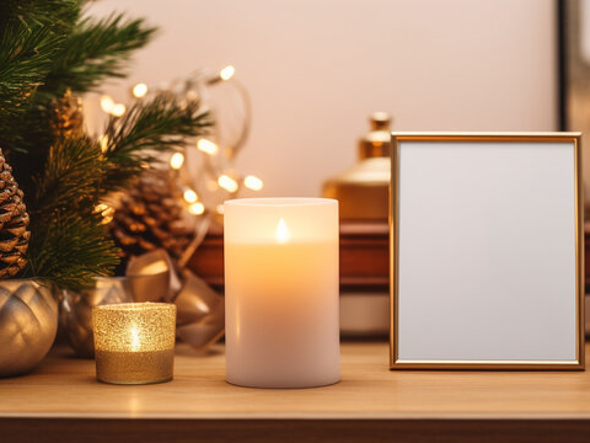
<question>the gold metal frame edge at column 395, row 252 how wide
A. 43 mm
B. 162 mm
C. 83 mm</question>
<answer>B</answer>
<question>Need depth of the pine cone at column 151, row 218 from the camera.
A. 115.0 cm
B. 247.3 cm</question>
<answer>A</answer>
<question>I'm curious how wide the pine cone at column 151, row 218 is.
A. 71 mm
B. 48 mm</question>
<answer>A</answer>
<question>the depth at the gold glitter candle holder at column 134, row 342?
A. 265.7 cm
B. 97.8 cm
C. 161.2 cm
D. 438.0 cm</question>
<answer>B</answer>
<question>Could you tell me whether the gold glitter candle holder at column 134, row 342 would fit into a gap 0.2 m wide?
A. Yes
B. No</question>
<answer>A</answer>
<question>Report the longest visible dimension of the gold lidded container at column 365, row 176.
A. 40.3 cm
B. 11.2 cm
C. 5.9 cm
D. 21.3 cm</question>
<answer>B</answer>
